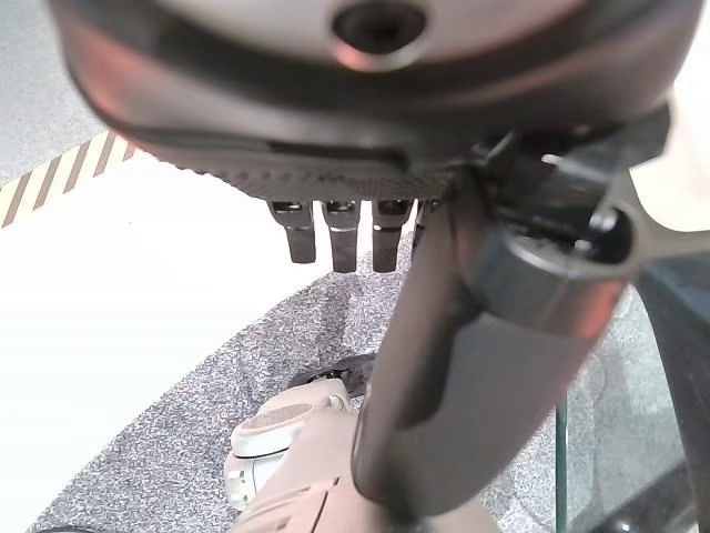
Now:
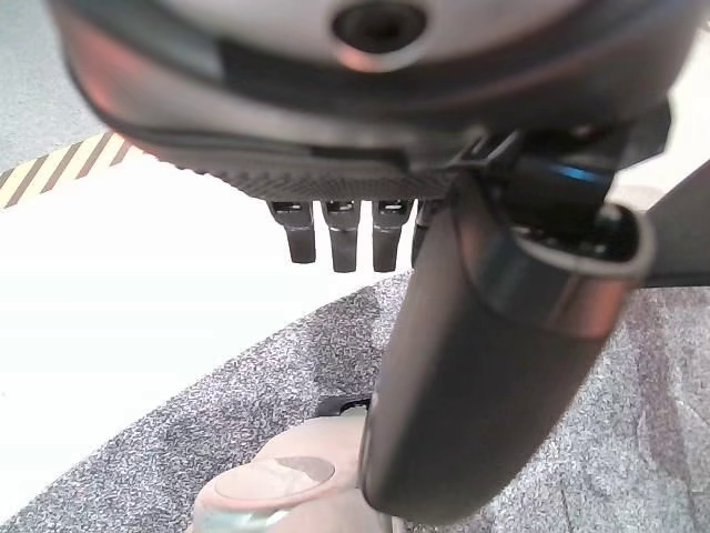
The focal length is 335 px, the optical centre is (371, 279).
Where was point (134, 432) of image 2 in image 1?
[137, 426]
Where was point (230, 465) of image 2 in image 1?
[223, 439]
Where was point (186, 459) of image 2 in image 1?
[186, 439]
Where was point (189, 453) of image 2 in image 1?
[187, 435]
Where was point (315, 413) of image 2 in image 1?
[287, 387]
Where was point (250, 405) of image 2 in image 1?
[232, 390]
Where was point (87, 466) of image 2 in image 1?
[102, 459]
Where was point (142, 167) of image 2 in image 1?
[96, 193]
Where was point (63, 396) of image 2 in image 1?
[68, 406]
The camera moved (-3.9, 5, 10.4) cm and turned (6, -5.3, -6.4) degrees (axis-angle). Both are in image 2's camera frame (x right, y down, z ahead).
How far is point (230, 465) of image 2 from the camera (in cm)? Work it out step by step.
Same point in image 1: (223, 439)
Lens distortion: small
Without the rotation = (223, 439) rotated by (-6, 5.3, 6.4) degrees = (233, 461)
Shift in y = 461 − 465 = -4 px, too small to triangulate
Depth ≈ 46.0 cm
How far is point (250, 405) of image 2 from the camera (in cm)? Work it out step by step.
Same point in image 1: (232, 390)
Lens distortion: small
Without the rotation = (232, 390) rotated by (-6, 5.3, 6.4) degrees = (249, 411)
Shift in y = 411 − 405 = 6 px, too small to triangulate
Depth ≈ 48.2 cm
